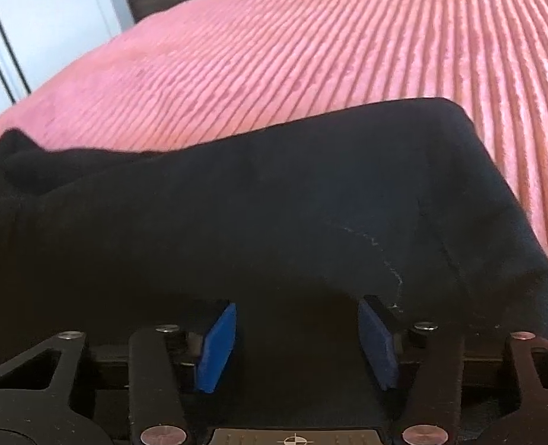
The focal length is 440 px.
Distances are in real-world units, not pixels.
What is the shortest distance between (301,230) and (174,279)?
50 mm

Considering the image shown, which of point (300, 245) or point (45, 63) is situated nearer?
point (300, 245)

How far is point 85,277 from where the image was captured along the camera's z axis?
6.65 inches

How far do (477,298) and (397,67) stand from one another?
236 millimetres

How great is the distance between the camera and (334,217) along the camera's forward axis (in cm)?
17.3

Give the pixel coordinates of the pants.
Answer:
(232, 224)

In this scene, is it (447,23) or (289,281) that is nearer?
(289,281)

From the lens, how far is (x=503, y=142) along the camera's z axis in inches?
8.83

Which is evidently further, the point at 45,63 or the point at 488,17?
the point at 45,63

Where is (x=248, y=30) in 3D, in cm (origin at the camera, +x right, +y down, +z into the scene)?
(-3.2, -22.3, 48.7)

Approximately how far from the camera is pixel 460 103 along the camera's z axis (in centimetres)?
26.3

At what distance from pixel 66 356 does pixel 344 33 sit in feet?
1.303

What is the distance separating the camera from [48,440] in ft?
0.178

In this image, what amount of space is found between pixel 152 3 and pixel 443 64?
3.455 meters

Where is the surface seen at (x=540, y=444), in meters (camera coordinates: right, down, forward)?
(0.038, 0.033, 0.051)

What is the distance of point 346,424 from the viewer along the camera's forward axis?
4.23 inches

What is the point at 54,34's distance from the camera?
136.4 centimetres

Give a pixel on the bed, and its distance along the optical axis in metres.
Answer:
(529, 76), 0.264 metres

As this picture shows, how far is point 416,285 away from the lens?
0.139m
